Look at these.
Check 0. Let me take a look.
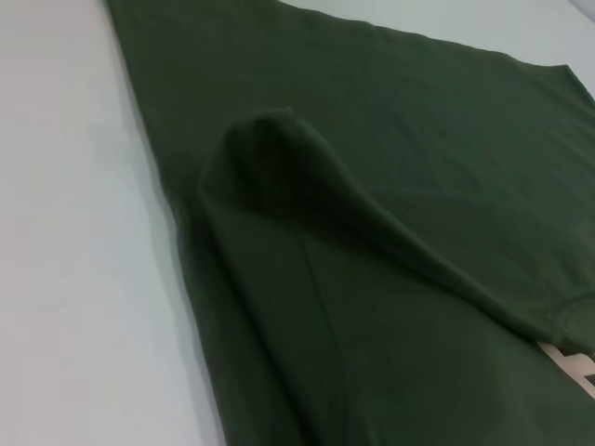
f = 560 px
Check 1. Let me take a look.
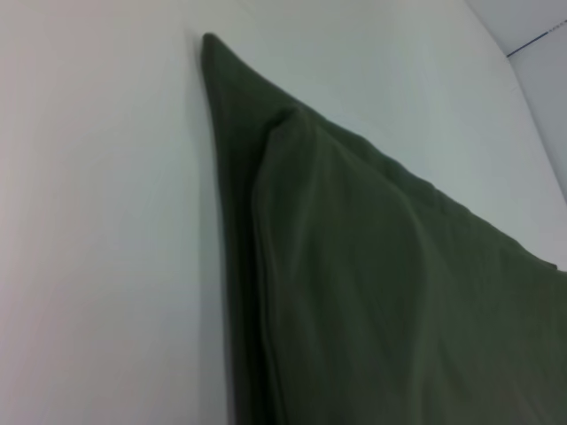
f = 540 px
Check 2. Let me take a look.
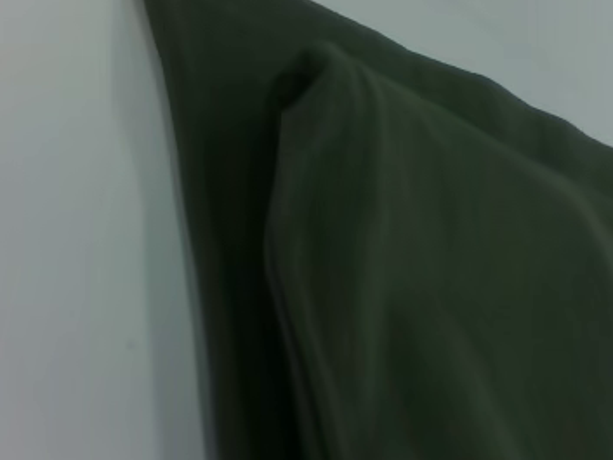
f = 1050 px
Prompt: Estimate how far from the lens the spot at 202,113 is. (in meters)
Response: 0.246 meters.

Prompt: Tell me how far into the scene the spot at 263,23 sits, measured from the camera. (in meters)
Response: 0.277 meters.

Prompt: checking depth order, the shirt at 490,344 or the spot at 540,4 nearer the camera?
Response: The shirt at 490,344.

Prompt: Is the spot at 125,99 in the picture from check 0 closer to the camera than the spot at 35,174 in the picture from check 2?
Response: No.

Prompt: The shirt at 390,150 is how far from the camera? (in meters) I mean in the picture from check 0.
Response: 0.379 meters.

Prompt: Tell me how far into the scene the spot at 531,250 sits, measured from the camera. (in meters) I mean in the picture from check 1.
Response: 0.612 meters.

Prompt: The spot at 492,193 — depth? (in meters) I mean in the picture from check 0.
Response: 0.386 meters.

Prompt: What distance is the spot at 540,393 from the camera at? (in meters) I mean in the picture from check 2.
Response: 0.284 meters.

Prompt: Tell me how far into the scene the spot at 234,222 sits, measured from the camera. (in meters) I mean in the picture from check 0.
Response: 0.264 meters.

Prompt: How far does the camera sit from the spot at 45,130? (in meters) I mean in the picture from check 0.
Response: 0.268 meters.

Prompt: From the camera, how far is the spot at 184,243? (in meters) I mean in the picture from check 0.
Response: 0.247 meters.

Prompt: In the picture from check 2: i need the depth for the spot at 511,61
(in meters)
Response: 0.394 meters.

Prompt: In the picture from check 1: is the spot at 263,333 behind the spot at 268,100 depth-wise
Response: No.

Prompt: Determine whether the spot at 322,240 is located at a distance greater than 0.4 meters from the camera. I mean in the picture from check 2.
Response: No.

